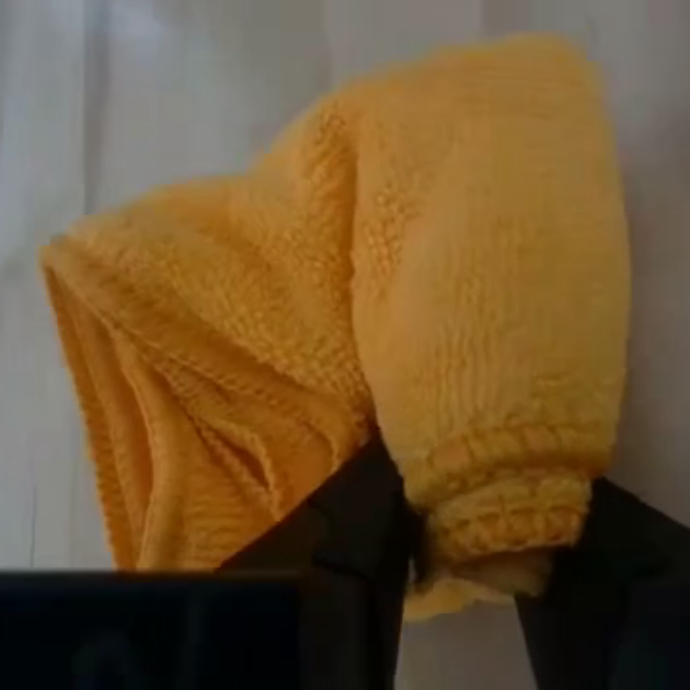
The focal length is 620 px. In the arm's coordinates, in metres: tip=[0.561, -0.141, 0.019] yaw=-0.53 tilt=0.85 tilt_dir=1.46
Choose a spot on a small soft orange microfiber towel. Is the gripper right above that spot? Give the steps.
Small soft orange microfiber towel: at (441, 288)
Spot straight below the gripper: (464, 459)
Offset right in the picture ≈ 0.010 m, ignoring height (the point only appears left of the landing spot because of the viewpoint)
Offset up in the picture ≈ 0.014 m
Picture right, in the arm's axes = (cos(yaw), sin(yaw)) = (cos(-0.53), sin(-0.53)) = (0.863, -0.506)
Picture up, in the arm's axes = (-sin(yaw), cos(yaw)) = (0.506, 0.863)
Move = offset right × picture right + offset up × picture up = 0.010 × (0.863, -0.506) + 0.014 × (0.506, 0.863) = (0.016, 0.007) m
New position = tip + move = (0.561, -0.141) + (0.016, 0.007) = (0.577, -0.134) m
Distance to move = √(0.016² + 0.007²) = 0.017 m
Lined up (within 0.02 m)? 0.017 < 0.02, so yes
